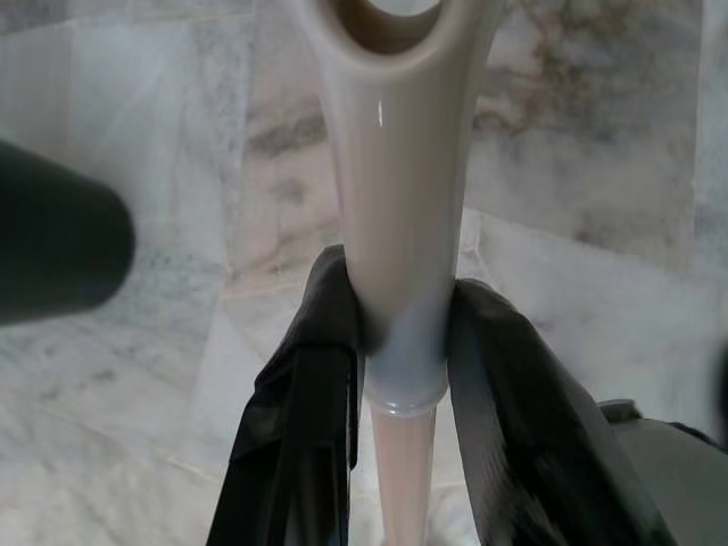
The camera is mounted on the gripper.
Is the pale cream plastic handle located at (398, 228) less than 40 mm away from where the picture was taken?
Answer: nope
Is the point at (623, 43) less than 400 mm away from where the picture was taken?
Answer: nope
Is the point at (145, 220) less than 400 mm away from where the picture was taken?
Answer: nope
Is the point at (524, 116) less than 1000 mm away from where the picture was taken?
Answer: yep
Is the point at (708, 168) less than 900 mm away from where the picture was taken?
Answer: yep
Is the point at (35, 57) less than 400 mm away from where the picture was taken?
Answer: nope
